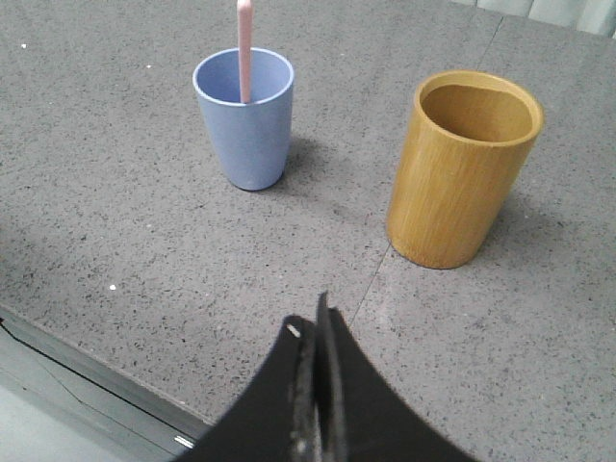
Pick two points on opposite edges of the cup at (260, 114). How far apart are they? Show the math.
Actual size ≈ 7.0 cm
Edges: (207, 130), (290, 106)
Apparent size = √((290 − 207)² + (130 − 106)²) = 86 px
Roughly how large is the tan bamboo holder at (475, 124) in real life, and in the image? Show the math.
Actual size ≈ 14.7 cm
Edges: (403, 255), (495, 76)
Apparent size = √((495 − 403)² + (255 − 76)²) = 201 px
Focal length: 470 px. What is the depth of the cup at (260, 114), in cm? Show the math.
Depth = focal length × actual size / apparent size = 470 × 7.0 / 86 = 38.3 cm
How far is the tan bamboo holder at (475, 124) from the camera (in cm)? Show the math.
Depth = focal length × actual size / apparent size = 470 × 14.7 / 201 = 34.4 cm
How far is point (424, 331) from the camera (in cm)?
34.6
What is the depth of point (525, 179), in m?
0.449
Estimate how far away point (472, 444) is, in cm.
29.8
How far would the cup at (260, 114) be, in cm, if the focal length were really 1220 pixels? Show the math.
Depth = focal length × actual size / apparent size = 1220 × 7.0 / 86 = 99.3 cm
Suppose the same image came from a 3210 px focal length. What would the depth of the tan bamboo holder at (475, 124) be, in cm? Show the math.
Depth = focal length × actual size / apparent size = 3210 × 14.7 / 201 = 234.8 cm
